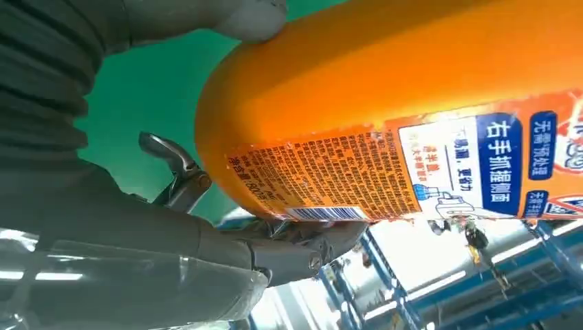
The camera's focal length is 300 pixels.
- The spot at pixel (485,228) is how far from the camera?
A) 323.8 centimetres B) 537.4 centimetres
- A)
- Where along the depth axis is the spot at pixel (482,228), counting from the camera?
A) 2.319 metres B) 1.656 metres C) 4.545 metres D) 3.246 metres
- D)
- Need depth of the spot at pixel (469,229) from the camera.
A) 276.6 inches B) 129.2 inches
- B)
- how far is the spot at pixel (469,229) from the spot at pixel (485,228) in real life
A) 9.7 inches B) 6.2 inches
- B)
